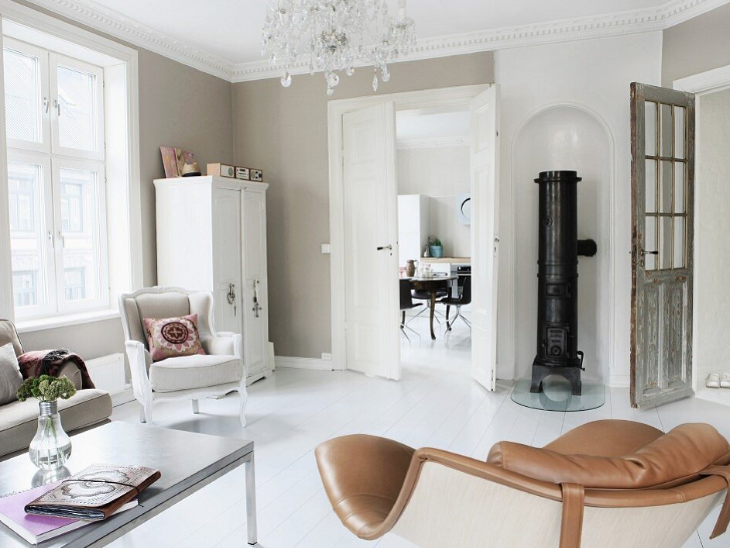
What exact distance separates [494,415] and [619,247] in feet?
5.76

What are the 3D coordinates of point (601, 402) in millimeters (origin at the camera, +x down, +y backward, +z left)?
(943, -4287, -1730)

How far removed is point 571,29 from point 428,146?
16.9 feet

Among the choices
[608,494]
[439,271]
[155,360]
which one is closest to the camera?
[608,494]

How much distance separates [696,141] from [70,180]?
4700mm

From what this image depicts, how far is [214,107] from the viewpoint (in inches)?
215

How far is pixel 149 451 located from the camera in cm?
225

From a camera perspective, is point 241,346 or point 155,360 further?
point 241,346

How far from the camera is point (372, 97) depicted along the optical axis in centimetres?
521

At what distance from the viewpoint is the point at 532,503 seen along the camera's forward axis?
1.18m

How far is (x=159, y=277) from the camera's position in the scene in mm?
4750

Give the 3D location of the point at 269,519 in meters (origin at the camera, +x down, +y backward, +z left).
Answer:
(1.11, -2.58, 0.43)

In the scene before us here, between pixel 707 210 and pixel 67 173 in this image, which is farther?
pixel 707 210

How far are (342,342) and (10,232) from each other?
292 centimetres

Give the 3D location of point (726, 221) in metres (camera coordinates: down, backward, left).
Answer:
(-0.46, -5.18, -3.18)

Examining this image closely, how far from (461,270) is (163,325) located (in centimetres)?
608

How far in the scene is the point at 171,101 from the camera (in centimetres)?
488

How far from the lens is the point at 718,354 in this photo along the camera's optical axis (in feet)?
16.8

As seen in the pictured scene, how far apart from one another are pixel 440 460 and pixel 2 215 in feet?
11.1

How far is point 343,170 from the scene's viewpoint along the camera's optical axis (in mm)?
5364

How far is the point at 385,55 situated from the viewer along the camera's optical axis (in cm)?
291

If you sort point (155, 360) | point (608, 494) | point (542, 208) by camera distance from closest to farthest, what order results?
1. point (608, 494)
2. point (155, 360)
3. point (542, 208)

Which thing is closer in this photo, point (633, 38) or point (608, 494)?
point (608, 494)
